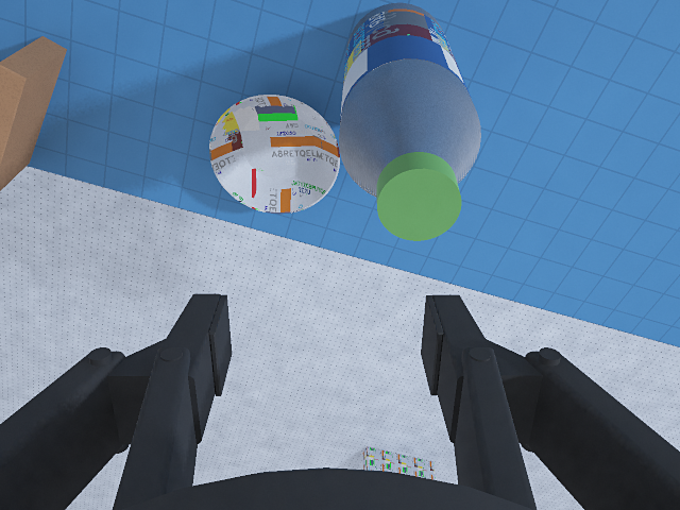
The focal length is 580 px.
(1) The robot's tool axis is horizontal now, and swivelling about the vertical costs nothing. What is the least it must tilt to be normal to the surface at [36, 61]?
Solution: approx. 0°
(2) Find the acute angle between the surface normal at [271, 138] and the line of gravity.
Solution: approx. 0°
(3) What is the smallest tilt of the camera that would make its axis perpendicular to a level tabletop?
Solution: approx. 36°
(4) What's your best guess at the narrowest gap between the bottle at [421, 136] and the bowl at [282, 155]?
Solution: approx. 2.3 cm
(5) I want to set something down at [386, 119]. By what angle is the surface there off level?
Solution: approx. 63°
